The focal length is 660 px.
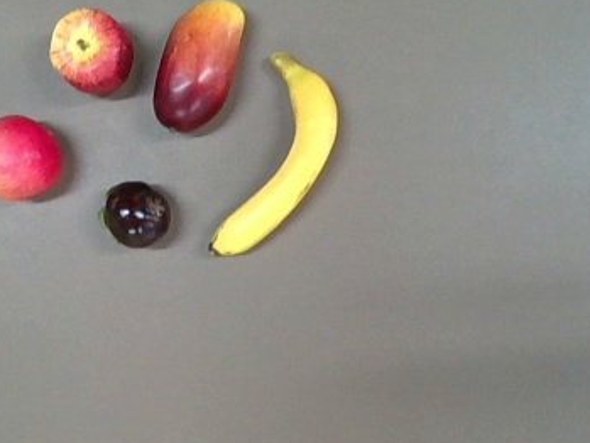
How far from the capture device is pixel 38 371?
61.9 centimetres

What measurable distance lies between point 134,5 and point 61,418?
404mm

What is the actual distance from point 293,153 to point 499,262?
22.0cm

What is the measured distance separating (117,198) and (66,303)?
12.7cm

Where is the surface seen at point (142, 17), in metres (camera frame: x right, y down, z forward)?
(-0.143, -0.189, 0.620)

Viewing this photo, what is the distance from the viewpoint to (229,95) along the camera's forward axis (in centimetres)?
62.3

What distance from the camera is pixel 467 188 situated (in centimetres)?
62.7

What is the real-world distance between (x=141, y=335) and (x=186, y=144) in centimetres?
18.9

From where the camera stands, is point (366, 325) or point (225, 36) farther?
point (366, 325)

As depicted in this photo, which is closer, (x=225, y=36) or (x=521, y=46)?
(x=225, y=36)

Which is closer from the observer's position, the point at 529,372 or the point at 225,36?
the point at 225,36

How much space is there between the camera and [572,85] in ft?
2.062

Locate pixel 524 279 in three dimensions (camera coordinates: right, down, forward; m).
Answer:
(0.214, 0.056, 0.629)

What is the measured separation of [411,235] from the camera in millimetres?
626

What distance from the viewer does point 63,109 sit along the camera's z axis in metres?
0.618

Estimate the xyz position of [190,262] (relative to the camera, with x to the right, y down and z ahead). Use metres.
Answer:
(-0.101, 0.040, 0.622)

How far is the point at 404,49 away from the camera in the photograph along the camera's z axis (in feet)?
2.054

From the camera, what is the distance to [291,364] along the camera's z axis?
2.049 ft

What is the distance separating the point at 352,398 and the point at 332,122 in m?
0.260

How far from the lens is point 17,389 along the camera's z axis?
61.8 centimetres

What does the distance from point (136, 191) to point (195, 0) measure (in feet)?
0.620
